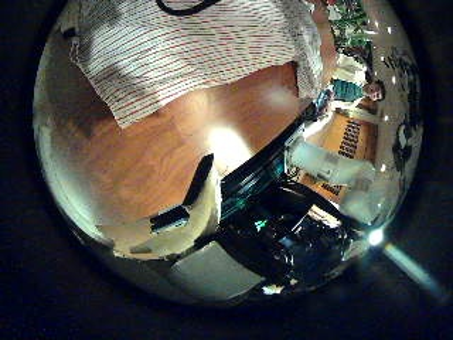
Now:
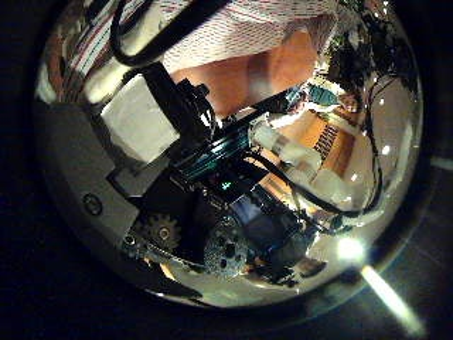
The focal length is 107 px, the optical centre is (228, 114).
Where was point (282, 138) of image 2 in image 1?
[329, 156]
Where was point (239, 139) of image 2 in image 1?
[274, 168]
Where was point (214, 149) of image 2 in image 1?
[243, 189]
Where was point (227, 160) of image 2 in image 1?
[259, 196]
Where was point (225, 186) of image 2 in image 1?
[259, 226]
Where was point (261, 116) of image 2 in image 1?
[297, 132]
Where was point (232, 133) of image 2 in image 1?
[265, 164]
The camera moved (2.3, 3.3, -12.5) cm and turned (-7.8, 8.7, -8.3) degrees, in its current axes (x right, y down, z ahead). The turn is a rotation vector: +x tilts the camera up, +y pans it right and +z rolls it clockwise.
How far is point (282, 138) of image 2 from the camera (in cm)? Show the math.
In image 1: (329, 156)
Lens distortion: too large to triangulate
Depth by eye ≈ 40.7 cm
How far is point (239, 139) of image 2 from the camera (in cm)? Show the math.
In image 1: (274, 168)
Lens distortion: too large to triangulate
Depth by eye ≈ 47.1 cm
